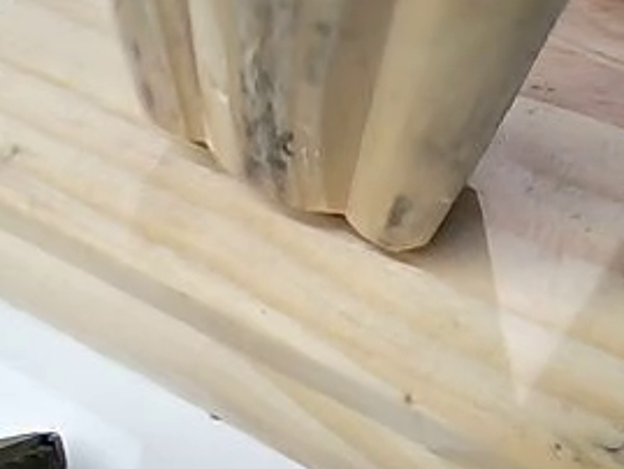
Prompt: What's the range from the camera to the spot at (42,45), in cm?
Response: roughly 11.1 cm

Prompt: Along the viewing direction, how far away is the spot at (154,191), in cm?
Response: roughly 10.0 cm

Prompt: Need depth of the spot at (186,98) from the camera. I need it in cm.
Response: roughly 9.4 cm

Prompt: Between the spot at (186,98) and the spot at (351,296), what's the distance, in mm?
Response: roughly 32 mm

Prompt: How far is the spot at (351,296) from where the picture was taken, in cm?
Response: roughly 8.6 cm

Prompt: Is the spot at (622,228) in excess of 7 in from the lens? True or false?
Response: false

